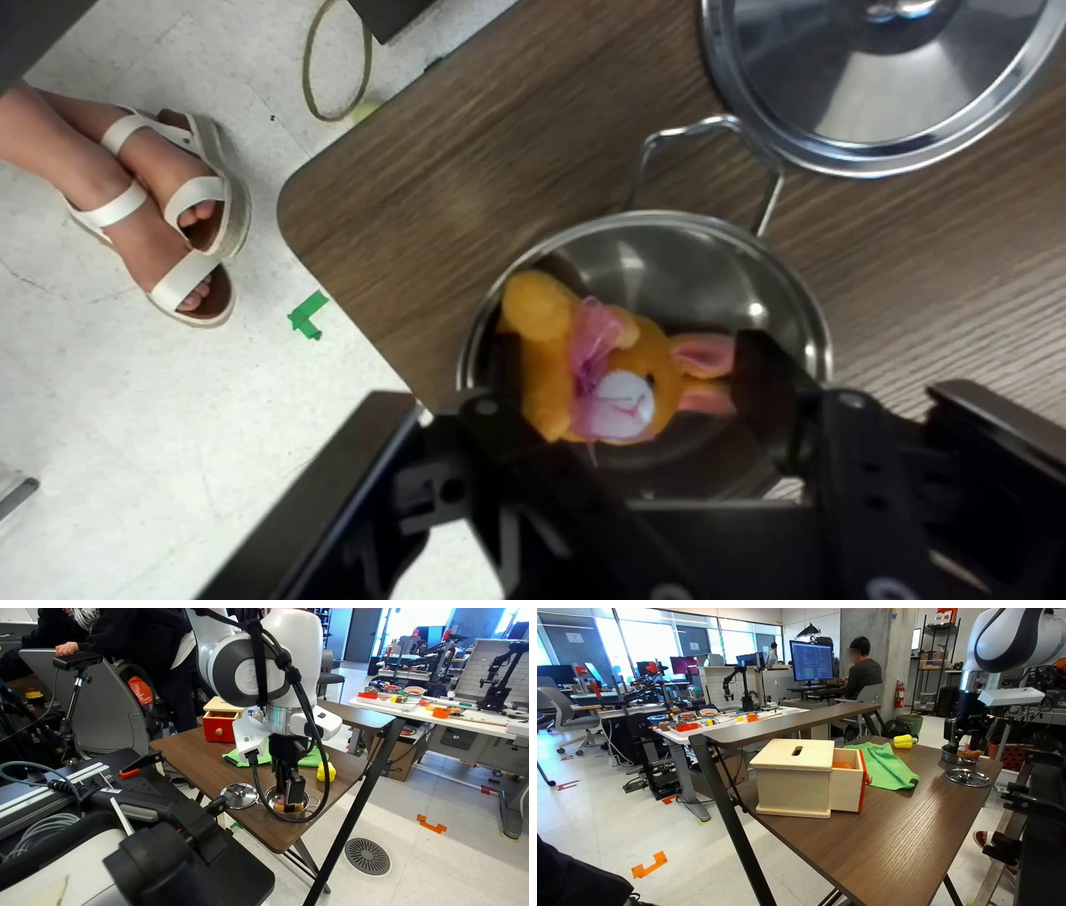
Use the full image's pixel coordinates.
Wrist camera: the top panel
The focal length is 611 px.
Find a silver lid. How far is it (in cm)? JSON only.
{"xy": [875, 91], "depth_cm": 15.4}
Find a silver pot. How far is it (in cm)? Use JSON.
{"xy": [690, 258], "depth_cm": 16.3}
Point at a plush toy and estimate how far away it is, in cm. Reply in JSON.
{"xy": [655, 353], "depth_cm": 15.3}
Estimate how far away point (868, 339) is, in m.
0.184
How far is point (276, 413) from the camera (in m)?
1.005
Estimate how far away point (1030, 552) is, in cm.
10.2
